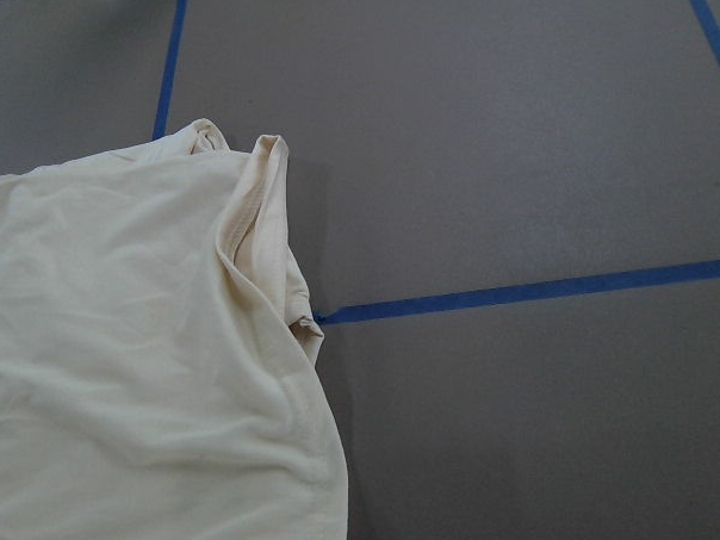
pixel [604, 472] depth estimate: 25.8cm
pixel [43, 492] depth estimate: 30.7cm
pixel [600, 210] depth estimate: 31.8cm
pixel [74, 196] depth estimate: 39.6cm
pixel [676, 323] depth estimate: 28.0cm
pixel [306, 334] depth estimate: 32.1cm
